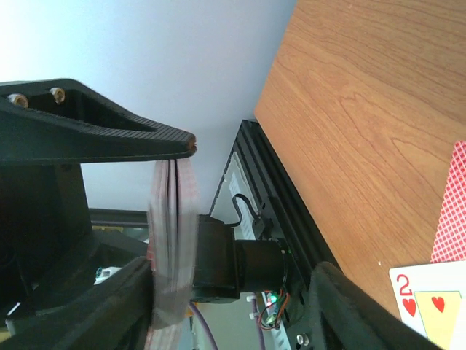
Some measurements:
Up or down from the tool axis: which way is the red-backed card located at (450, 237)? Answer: down
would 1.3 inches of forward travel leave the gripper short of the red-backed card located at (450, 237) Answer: yep
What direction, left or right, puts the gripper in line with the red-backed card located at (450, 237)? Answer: right
